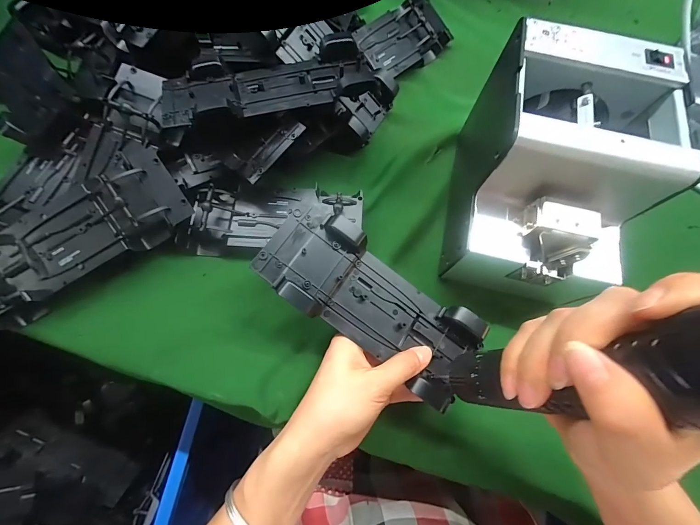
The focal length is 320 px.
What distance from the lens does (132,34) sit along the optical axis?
30.1cm

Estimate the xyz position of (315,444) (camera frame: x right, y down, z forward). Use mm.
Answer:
(-24, 125, 220)

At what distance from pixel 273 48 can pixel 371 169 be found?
0.152 meters

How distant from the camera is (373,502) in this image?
33.2cm

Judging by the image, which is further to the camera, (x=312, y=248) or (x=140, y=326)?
(x=140, y=326)

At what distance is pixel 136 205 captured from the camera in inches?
11.61

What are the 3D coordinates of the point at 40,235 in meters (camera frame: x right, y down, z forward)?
(-0.272, -0.024, 0.281)

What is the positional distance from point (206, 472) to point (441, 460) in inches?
12.72

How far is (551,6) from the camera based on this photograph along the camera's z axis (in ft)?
1.552

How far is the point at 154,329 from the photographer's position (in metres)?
0.308

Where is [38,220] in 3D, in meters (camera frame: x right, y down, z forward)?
(-0.275, -0.038, 0.282)

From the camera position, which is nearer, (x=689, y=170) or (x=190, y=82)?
(x=689, y=170)

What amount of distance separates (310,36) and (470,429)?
1.350ft

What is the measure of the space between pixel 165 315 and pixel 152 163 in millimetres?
145

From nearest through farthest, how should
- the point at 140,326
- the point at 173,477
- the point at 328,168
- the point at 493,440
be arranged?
the point at 493,440
the point at 140,326
the point at 328,168
the point at 173,477

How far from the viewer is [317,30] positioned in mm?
333

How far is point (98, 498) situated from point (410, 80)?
28.63 inches

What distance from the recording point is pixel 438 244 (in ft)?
1.085

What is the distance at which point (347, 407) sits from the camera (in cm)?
22.5

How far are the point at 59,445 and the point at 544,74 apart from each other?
30.47 inches

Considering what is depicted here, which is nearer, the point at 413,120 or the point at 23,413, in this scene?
the point at 413,120

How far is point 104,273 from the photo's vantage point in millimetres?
311

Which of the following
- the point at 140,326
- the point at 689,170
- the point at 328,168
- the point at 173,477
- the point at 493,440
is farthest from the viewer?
the point at 173,477
